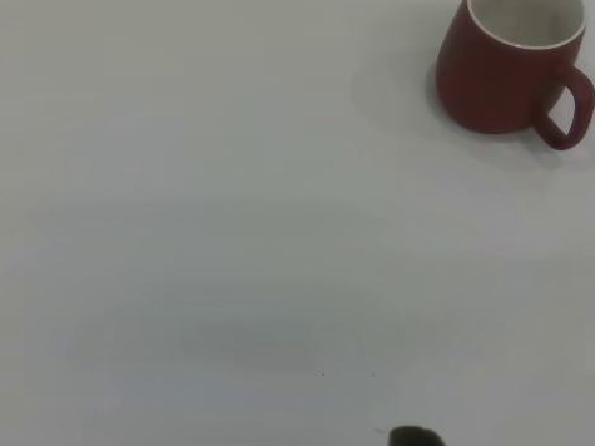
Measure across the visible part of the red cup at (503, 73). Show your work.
Physical span ≈ 10.1 cm
Opposite edges: (436, 73), (581, 73)
Span in pixels = 581 - 436 = 145 px
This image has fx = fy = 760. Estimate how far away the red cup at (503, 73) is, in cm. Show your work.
Depth = focal length * physical span / span in pixels = 760 * 10.1 / 145 = 52.9 cm
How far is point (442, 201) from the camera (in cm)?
55.3
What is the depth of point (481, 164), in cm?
56.6
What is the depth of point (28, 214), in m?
0.536
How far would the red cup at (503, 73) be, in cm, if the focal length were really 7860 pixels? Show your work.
Depth = focal length * physical span / span in pixels = 7860 * 10.1 / 145 = 547.5 cm
